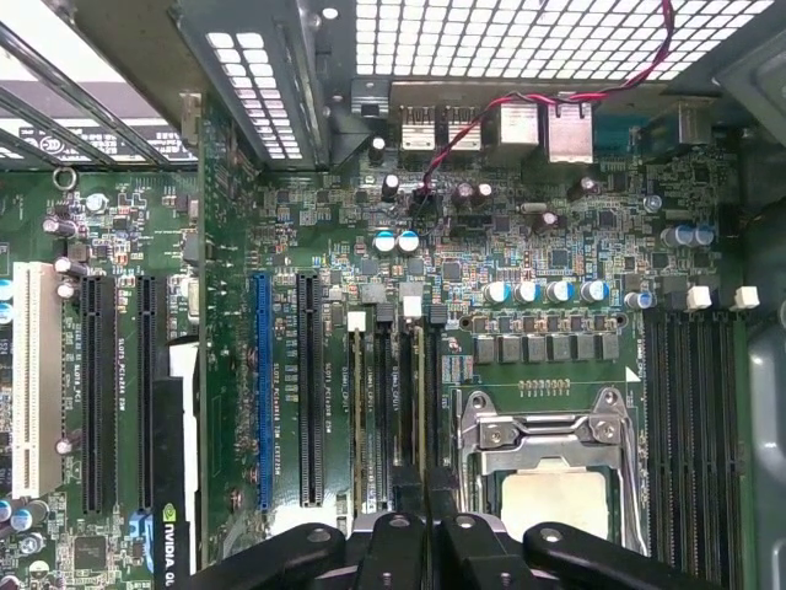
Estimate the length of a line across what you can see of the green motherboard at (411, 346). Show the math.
Real span: about 28.3 cm
Opposite edges: (49, 346), (744, 346)
Span in the image = 744 - 49 = 695 px
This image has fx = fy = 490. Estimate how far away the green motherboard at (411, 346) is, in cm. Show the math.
Depth = focal length * real span / span in the image = 490 * 28.3 / 695 = 20.0 cm
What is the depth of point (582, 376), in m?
0.203
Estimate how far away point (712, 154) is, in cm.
21.1
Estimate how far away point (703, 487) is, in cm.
20.2
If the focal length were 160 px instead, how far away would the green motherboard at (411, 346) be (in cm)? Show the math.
Depth = focal length * real span / span in the image = 160 * 28.3 / 695 = 6.5 cm
